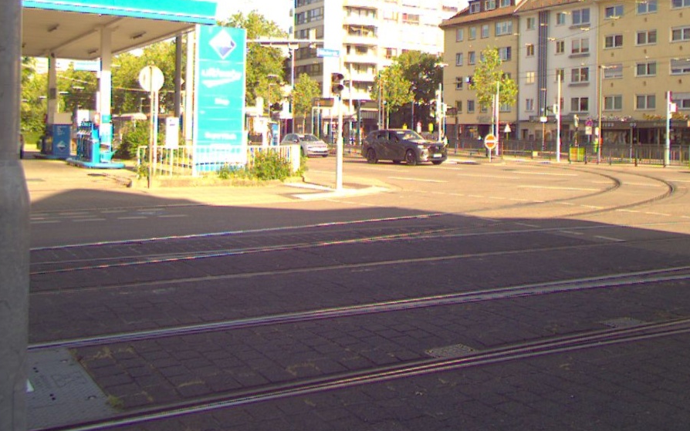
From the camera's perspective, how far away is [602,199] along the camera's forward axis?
15271 mm

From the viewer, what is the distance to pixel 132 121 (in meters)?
34.7

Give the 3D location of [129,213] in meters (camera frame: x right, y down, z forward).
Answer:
(-3.51, -0.05, 12.32)

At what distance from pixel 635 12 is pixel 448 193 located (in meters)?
59.5

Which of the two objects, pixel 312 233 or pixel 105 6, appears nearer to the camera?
pixel 312 233

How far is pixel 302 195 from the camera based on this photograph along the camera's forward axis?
16.3m

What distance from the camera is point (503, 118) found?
257 ft

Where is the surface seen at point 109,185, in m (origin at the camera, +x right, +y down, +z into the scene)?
(-5.26, -0.66, 16.83)

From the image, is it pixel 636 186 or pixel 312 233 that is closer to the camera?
pixel 312 233

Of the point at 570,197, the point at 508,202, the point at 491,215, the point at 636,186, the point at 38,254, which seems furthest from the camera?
the point at 636,186

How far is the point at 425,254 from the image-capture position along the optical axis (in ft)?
27.6

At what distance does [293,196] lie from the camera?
16.0 metres

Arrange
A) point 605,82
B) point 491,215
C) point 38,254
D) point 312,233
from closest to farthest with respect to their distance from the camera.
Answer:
point 38,254 → point 312,233 → point 491,215 → point 605,82

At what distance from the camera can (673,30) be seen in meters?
65.4

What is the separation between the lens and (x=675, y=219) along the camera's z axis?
12.1 meters

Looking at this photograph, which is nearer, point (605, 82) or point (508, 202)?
point (508, 202)

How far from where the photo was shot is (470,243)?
921cm

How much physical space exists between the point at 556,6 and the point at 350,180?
62.0m

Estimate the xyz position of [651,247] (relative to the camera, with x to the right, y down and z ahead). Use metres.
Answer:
(3.63, 0.35, 9.24)

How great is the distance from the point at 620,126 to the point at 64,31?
55.8m

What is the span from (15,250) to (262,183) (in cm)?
1060

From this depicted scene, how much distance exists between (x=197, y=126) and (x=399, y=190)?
18.3 ft

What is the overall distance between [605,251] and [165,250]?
4886mm
